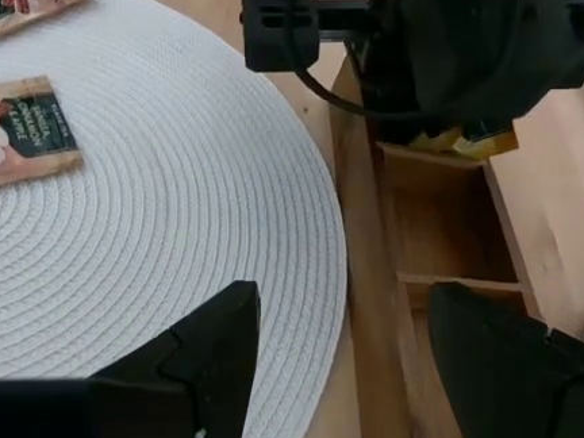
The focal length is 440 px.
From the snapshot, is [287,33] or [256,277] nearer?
[287,33]

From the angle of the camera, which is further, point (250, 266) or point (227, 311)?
point (250, 266)

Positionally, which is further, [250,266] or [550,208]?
[550,208]

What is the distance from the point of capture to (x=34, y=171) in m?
0.221

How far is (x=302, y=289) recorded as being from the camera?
231 millimetres

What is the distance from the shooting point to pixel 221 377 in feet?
0.231

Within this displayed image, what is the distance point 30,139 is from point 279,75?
0.534ft

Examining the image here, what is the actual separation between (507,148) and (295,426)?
0.598ft

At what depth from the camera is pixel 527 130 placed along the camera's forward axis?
36.0 cm

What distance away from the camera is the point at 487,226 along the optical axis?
0.245 m

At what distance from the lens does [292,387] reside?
0.669ft

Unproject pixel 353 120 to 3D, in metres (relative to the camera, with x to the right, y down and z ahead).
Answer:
(0.037, -0.058, 0.260)

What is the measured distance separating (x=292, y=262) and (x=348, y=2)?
0.134m

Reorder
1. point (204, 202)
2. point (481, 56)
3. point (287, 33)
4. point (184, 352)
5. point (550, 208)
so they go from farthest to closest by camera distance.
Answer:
point (550, 208), point (204, 202), point (287, 33), point (481, 56), point (184, 352)

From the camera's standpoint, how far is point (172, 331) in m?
0.074

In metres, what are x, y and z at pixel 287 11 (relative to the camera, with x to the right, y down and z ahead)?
(-0.002, -0.093, 0.196)

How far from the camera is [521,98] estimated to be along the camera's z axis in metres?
0.158

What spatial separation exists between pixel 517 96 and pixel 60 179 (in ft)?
0.700

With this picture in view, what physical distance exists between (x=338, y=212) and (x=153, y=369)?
0.681 ft

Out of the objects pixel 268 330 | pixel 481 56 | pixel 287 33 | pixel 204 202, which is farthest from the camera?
pixel 204 202

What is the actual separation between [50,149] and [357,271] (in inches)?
6.83

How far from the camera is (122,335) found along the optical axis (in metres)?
0.196

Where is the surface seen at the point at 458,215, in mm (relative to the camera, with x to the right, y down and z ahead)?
(104, -2, 269)
